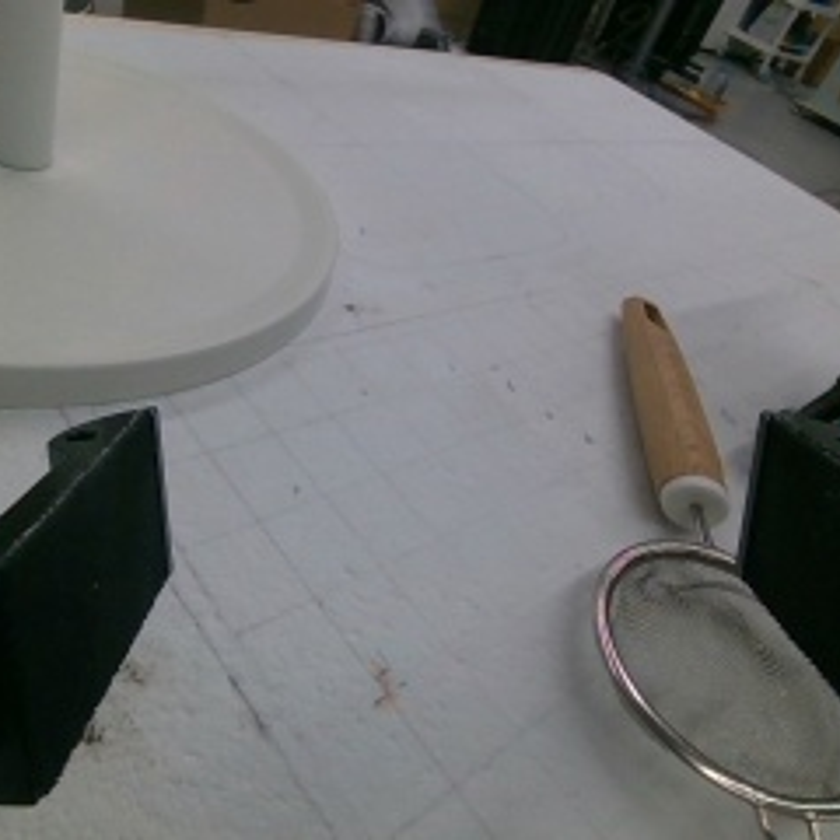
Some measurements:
<question>Not the length, the width: how wide is the handle near column 677, row 439? Answer in a sentence.</question>
<answer>Measured across, the handle near column 677, row 439 comes to 2.0 cm.</answer>
<question>Estimate the distance between the camera and the handle near column 677, row 439. Answer in a sentence.</question>
<answer>The z-distance from the camera to the handle near column 677, row 439 is 23.2 cm.</answer>
